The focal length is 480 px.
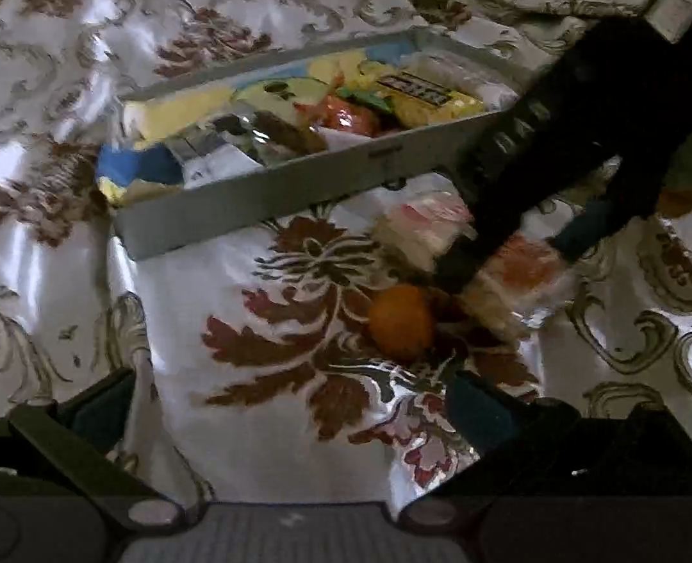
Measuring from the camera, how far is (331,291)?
0.245 meters

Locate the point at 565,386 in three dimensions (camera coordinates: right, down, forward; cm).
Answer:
(10.1, 4.8, 19.7)

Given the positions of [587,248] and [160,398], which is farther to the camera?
[587,248]

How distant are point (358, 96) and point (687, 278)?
0.887 ft

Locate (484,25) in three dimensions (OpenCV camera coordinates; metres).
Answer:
(0.184, -0.318, 0.523)

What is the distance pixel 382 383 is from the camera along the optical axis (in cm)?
19.0

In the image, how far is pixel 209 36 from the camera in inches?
21.65

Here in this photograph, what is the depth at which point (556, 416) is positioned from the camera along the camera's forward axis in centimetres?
9.1

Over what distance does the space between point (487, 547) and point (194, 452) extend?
0.412 feet

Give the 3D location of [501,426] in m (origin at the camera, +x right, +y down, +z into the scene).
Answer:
(0.037, 0.034, 0.105)

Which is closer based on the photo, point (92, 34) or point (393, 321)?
point (393, 321)

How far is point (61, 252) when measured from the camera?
0.249m

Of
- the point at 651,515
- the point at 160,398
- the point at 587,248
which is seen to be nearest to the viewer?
the point at 651,515

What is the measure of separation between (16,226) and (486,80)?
0.365 meters

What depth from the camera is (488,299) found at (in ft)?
0.672

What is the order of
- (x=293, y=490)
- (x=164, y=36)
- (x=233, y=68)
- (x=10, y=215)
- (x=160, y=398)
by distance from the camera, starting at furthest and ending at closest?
(x=164, y=36) > (x=233, y=68) > (x=10, y=215) > (x=160, y=398) > (x=293, y=490)

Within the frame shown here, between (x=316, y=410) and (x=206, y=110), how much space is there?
0.358 metres

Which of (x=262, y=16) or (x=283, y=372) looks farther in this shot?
(x=262, y=16)

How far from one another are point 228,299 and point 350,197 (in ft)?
0.379

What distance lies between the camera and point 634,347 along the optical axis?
204 mm

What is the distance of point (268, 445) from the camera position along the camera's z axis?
0.529 feet

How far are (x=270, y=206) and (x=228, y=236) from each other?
0.032 m

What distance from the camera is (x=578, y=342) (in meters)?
0.215
